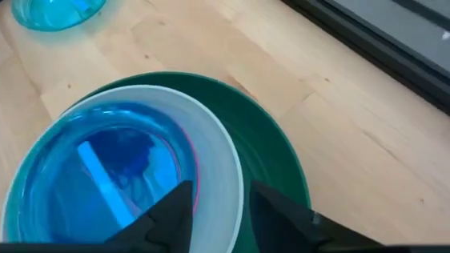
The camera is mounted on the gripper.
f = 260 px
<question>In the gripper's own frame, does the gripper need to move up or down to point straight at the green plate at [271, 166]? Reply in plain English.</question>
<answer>In the end effector's frame, pointing straight at the green plate at [271, 166] requires the gripper to move down.</answer>
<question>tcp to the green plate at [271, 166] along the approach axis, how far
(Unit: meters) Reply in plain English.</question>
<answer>The approach-axis offset between the TCP and the green plate at [271, 166] is 0.086 m.</answer>
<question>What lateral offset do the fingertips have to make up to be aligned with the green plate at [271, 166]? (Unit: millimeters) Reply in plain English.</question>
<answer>With respect to the gripper tips, the lateral displacement of the green plate at [271, 166] is 47 mm right.</answer>
